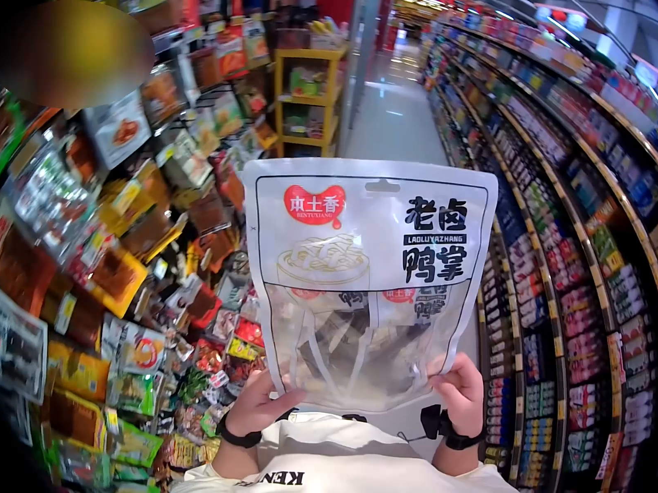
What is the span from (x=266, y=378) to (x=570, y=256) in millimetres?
1290

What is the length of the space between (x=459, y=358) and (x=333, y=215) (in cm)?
20.6

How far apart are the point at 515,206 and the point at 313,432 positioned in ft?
5.411

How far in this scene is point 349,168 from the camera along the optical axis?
0.536 feet

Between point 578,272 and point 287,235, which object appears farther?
point 578,272

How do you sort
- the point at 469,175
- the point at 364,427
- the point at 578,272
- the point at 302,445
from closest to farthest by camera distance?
the point at 469,175 < the point at 302,445 < the point at 364,427 < the point at 578,272

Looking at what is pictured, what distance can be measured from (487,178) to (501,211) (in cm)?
163.6

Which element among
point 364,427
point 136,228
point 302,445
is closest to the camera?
point 302,445

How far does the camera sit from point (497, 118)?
1492 millimetres

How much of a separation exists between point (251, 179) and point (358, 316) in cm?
13.5

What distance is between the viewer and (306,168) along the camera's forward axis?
0.163 meters

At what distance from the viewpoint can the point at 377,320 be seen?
186 mm

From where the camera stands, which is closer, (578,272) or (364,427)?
(364,427)

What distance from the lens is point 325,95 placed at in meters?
1.237

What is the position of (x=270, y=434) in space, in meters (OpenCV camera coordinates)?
(-0.121, 0.358, 0.375)

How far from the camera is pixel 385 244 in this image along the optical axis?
175 millimetres

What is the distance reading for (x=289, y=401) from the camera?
0.756ft

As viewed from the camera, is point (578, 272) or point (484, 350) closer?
point (578, 272)

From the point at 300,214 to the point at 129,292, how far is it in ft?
2.380

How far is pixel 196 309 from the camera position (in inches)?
39.24

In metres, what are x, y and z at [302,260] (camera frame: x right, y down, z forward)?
(-0.019, 0.010, 0.175)

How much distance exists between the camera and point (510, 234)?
1.290 meters

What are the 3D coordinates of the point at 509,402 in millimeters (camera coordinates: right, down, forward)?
(936, 853, 894)
